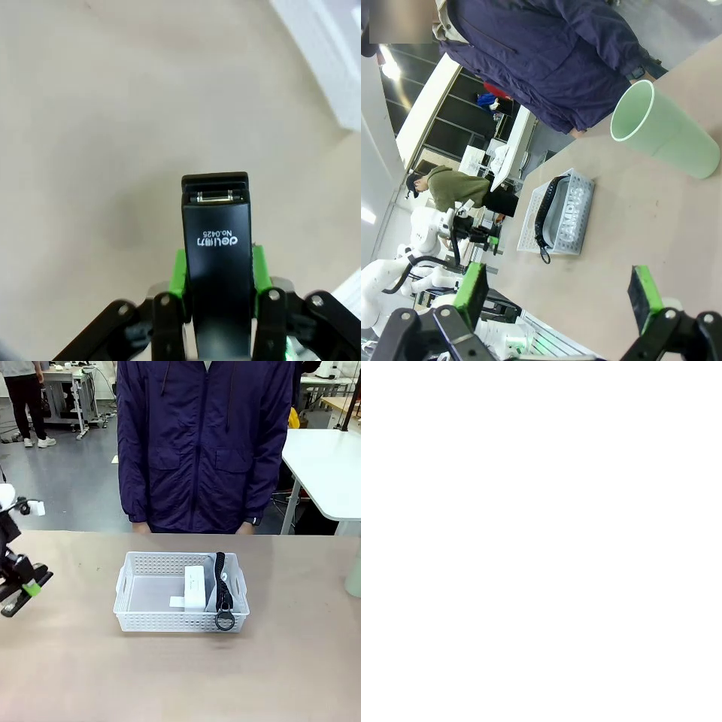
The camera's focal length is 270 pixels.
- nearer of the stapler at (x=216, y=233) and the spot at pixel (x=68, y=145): The stapler at (x=216, y=233).
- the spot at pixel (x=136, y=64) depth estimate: 22.6 cm.
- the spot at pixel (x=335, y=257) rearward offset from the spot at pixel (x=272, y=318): 20.5 cm.
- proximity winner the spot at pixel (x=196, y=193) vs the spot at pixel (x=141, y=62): The spot at pixel (x=196, y=193).
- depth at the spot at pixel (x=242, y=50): 23.6 cm.
